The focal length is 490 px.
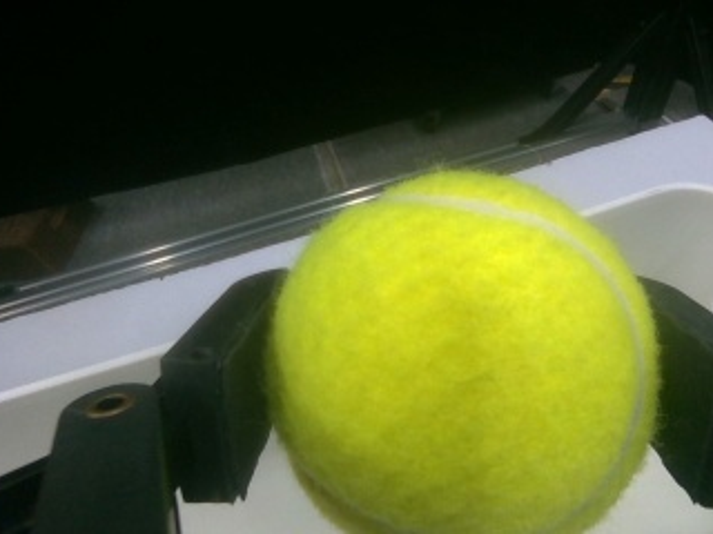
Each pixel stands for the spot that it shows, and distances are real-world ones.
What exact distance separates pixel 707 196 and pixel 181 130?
42.89 inches

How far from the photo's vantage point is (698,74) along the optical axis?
1.13 metres

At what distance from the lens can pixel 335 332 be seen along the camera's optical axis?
70mm

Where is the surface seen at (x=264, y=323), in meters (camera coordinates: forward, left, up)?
(0.083, 0.015, -0.010)

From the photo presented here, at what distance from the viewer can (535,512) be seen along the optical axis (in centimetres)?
6.5

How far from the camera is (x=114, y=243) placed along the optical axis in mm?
1244

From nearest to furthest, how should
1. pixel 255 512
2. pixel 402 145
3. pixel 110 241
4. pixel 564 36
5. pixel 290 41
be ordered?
pixel 255 512 < pixel 290 41 < pixel 564 36 < pixel 110 241 < pixel 402 145

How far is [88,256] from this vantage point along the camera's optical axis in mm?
1227

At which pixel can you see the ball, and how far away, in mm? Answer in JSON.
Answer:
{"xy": [464, 354], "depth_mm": 64}

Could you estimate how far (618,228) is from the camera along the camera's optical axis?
0.16 m

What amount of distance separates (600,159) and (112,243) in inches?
47.41

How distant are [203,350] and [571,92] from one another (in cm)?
160.4

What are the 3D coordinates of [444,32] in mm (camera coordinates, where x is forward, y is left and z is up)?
(1044, -194, 516)

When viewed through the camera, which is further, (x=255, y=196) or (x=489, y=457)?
(x=255, y=196)

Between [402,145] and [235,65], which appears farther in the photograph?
[402,145]

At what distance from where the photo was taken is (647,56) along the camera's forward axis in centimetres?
118.9

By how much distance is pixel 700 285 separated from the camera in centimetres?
16.7

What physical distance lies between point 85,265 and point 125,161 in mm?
285
